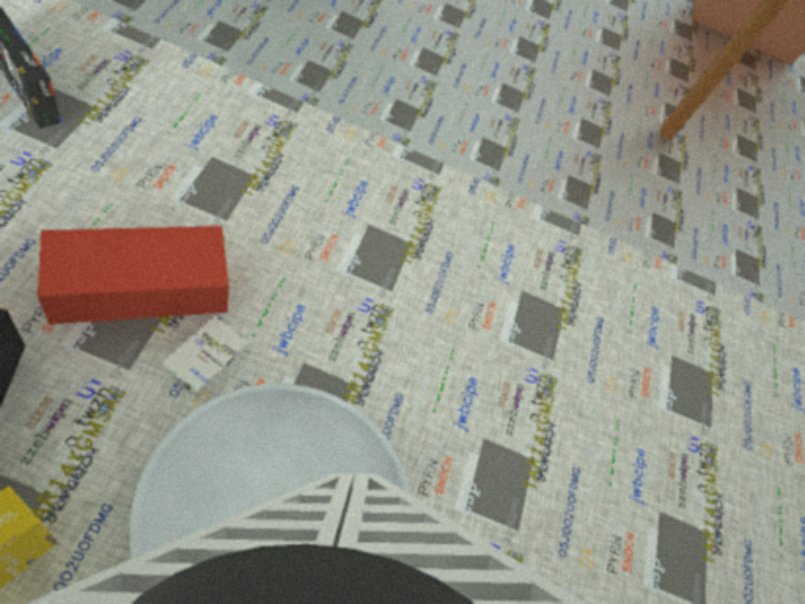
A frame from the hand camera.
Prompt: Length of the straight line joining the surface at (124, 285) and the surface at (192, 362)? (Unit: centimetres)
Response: 7

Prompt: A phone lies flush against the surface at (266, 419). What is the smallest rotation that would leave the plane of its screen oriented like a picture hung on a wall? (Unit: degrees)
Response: 68

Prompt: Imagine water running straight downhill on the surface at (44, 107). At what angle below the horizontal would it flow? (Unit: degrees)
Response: 90

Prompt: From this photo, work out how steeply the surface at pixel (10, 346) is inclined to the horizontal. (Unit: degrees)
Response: 90

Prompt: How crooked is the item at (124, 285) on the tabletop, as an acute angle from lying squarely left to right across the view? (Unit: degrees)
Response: 13

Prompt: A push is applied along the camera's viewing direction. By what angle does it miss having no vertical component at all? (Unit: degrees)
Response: 55

